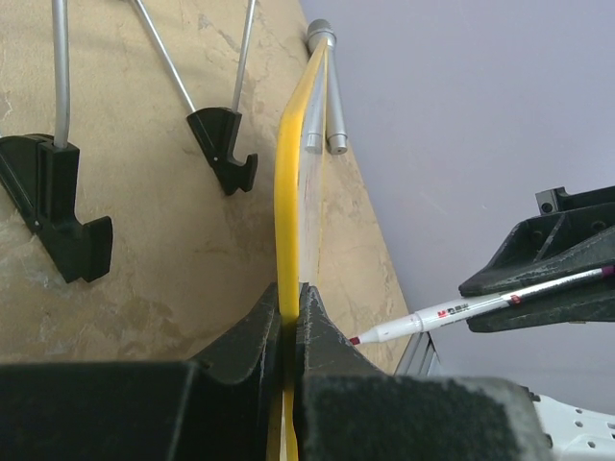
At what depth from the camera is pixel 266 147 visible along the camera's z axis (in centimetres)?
39.6

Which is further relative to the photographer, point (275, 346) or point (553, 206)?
point (553, 206)

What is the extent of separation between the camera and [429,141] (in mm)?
635

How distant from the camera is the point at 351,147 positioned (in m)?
0.684

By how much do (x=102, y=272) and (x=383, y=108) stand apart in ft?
1.887

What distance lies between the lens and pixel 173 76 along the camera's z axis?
29.5 centimetres

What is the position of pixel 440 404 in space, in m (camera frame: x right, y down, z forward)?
(0.011, 0.015, 0.032)

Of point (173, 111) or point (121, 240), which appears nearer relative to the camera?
point (121, 240)

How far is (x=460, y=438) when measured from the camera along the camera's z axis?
1.20 inches

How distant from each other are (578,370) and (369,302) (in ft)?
1.294

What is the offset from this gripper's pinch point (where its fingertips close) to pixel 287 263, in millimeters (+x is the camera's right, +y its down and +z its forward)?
(1, -16, -47)

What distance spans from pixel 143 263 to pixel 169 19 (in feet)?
0.729

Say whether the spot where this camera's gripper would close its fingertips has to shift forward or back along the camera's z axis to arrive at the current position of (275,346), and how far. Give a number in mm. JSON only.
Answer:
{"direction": "back", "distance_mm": 50}

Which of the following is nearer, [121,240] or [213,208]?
[121,240]

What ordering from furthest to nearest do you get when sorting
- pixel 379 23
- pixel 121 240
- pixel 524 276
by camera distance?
1. pixel 379 23
2. pixel 121 240
3. pixel 524 276

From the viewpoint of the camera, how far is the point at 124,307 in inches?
8.08

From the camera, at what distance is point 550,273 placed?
167 mm

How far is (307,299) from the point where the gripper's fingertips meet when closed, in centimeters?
2.1

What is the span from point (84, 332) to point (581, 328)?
0.693m

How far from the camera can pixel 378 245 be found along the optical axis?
617mm

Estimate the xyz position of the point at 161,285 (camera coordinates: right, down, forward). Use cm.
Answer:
(-9.4, 3.2, 23.1)

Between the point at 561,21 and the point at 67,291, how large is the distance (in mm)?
689

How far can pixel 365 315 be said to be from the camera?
1.605 feet

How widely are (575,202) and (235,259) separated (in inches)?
9.14

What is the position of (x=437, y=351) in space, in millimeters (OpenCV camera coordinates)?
(233, 220, 700)

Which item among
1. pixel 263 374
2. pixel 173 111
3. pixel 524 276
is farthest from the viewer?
pixel 173 111

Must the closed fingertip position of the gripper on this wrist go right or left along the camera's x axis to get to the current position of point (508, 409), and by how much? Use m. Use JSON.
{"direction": "right", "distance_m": 0.025}
